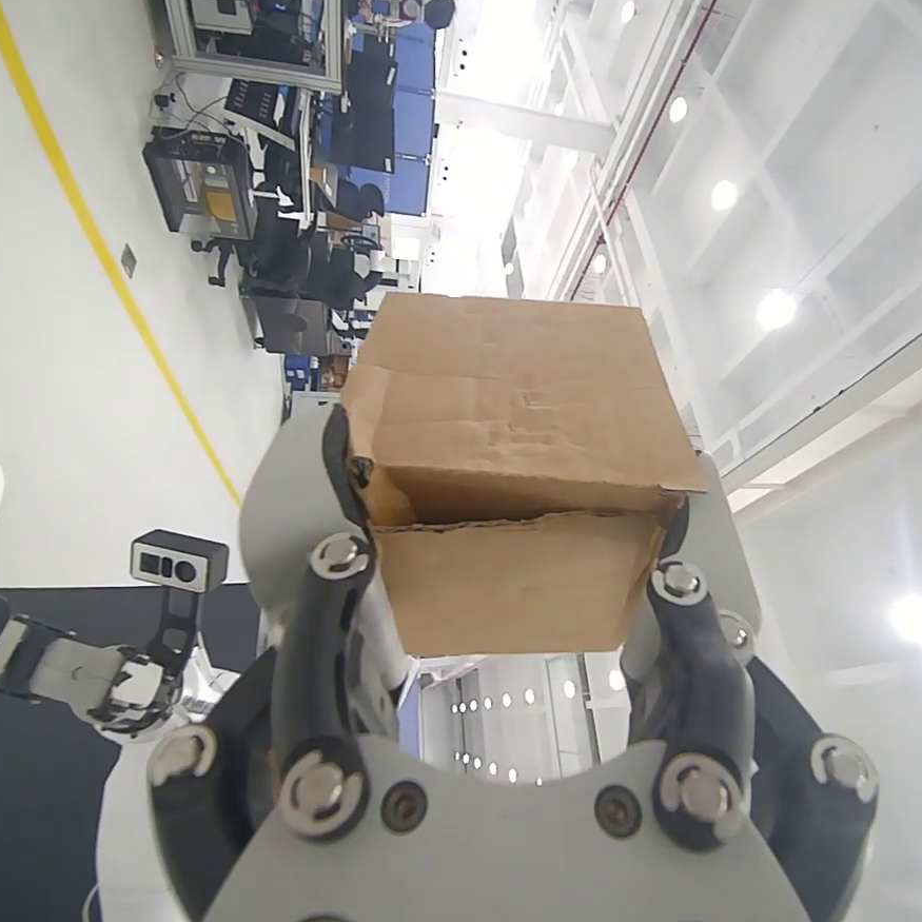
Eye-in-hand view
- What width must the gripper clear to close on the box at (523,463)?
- 7.1 cm.
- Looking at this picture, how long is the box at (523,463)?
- 10.4 cm.
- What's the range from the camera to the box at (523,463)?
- 10.2 cm.
